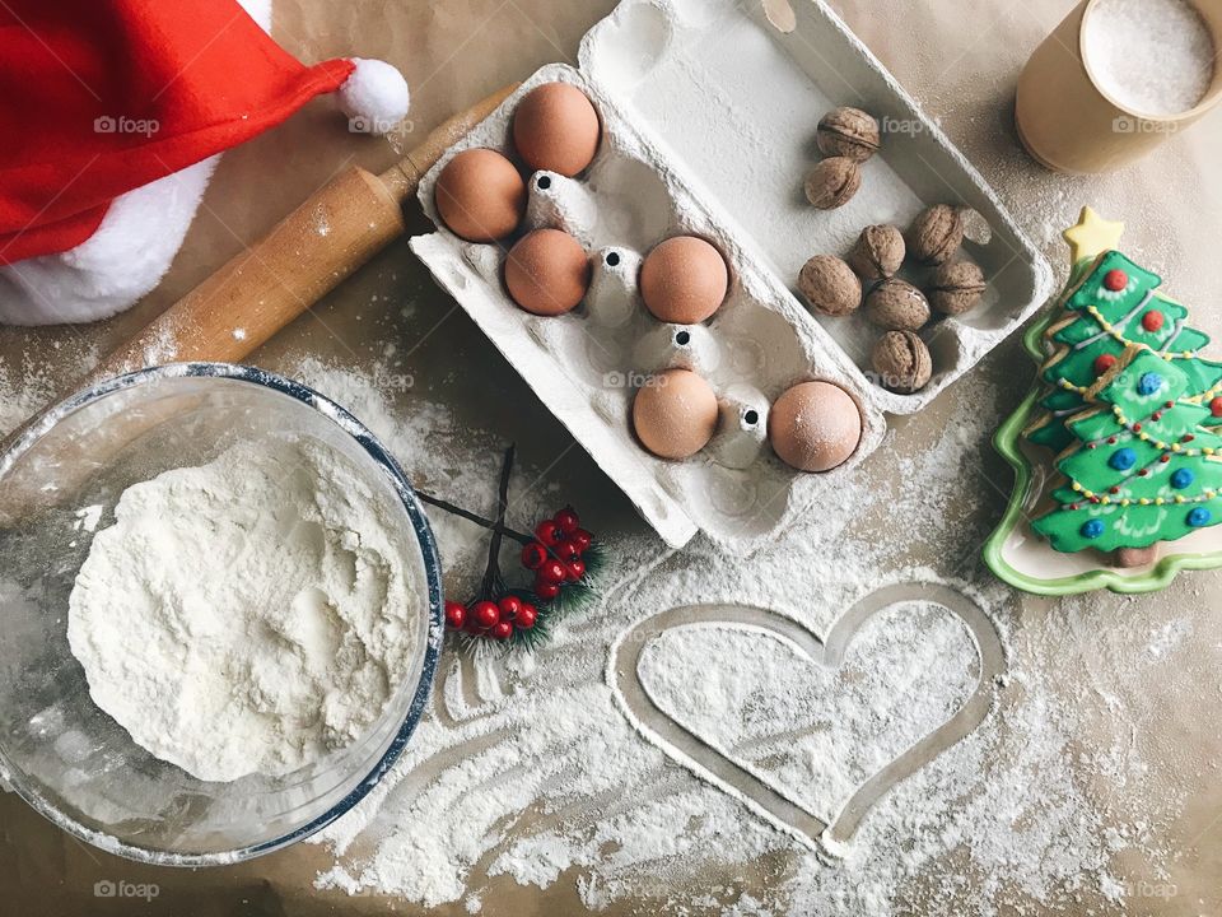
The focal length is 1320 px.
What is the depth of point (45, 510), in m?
0.614
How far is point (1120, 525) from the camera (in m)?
0.664
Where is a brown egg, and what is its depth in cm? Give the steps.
Location: (815, 427)
Edges: (768, 436), (861, 417)
Size in pixels = √((861 - 768)² + (436 - 417)²) = 95 px
Actual size ≈ 4.5 cm
Distance = focal length × actual size / size in pixels = 1320 × 4.5 / 95 = 62.5 cm
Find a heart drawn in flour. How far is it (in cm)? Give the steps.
Location: (815, 697)
Edges: (624, 708), (990, 685)
Size in pixels = √((990 - 624)² + (708 - 685)²) = 367 px
Actual size ≈ 19.2 cm
Distance = focal length × actual size / size in pixels = 1320 × 19.2 / 367 = 69.1 cm
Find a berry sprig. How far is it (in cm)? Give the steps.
Location: (542, 558)
Edges: (474, 650), (570, 507)
Size in pixels = √((570 - 474)² + (650 - 507)²) = 172 px
Actual size ≈ 8.6 cm
Distance = focal length × actual size / size in pixels = 1320 × 8.6 / 172 = 66.0 cm
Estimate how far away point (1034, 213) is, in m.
0.705
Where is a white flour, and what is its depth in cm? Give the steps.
Location: (246, 610)
Edges: (96, 702), (388, 526)
Size in pixels = √((388 - 96)² + (702 - 526)²) = 341 px
Actual size ≈ 15.7 cm
Distance = focal length × actual size / size in pixels = 1320 × 15.7 / 341 = 60.8 cm
